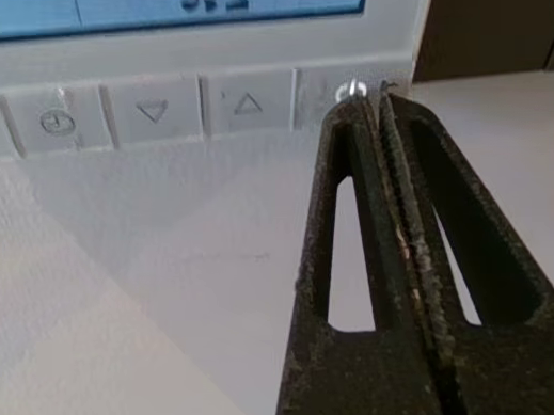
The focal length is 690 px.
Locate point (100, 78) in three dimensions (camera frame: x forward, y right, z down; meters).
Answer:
(0.108, -0.028, -0.020)

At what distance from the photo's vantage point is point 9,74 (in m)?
0.10

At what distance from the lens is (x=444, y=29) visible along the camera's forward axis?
11.7 cm

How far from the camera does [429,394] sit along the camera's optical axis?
0.08m

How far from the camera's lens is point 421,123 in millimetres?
114

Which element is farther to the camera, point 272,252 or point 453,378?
point 272,252

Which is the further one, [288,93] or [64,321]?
[64,321]

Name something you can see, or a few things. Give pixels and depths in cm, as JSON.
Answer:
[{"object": "power button", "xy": [348, 92], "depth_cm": 11.6}, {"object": "buttons", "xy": [154, 112], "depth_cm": 11.3}]

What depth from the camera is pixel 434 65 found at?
125 mm

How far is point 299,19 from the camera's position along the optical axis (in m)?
0.10

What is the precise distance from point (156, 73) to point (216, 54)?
0.40 inches

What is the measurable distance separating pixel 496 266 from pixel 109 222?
96 millimetres

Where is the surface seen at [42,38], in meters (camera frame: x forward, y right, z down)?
(0.100, -0.035, -0.025)

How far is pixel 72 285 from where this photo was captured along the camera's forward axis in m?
0.18

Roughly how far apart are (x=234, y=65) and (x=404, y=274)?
0.139 feet

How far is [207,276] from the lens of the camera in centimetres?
18.4

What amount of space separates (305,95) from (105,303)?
3.88 inches
